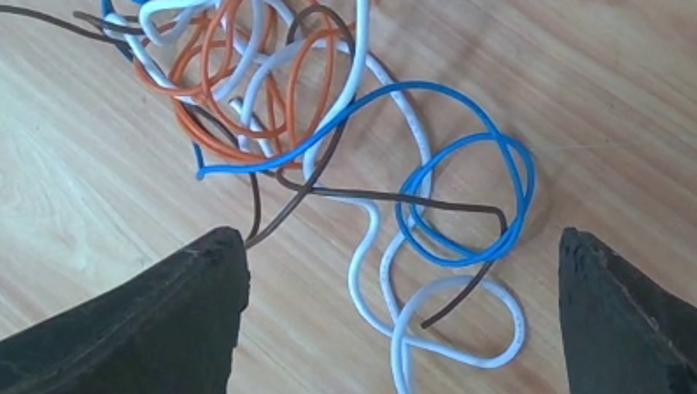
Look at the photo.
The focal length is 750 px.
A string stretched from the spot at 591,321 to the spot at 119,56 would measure 193 mm.
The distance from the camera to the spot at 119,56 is 255 mm.
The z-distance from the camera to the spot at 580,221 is 201 mm.
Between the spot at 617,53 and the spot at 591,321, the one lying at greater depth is the spot at 617,53.
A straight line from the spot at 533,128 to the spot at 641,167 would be 30 mm long.
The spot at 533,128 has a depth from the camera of 197 mm.
